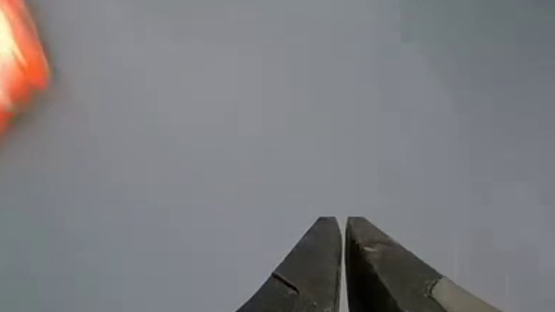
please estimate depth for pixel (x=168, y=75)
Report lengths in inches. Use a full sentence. Relative to the camera, pixel (x=168, y=75) sits at a depth of 14.2 inches.
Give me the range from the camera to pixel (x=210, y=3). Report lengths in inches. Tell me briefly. In camera coordinates, pixel (x=210, y=3) has a depth of 14.4 inches.
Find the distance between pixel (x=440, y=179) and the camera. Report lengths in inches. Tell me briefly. The camera sees pixel (x=440, y=179) at a depth of 9.8 inches.
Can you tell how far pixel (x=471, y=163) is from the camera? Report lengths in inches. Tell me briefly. The image puts pixel (x=471, y=163) at a depth of 9.6 inches.
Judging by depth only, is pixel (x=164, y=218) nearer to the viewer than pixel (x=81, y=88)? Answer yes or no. yes
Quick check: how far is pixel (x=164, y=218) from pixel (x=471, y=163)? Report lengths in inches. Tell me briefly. The distance separating pixel (x=164, y=218) and pixel (x=471, y=163) is roughly 7.8 inches.
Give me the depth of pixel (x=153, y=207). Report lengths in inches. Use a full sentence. As far as I can tell, pixel (x=153, y=207) is 12.9 inches from the camera.
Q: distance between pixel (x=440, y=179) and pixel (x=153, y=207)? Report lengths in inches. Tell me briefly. Between pixel (x=440, y=179) and pixel (x=153, y=207), the distance is 7.5 inches.
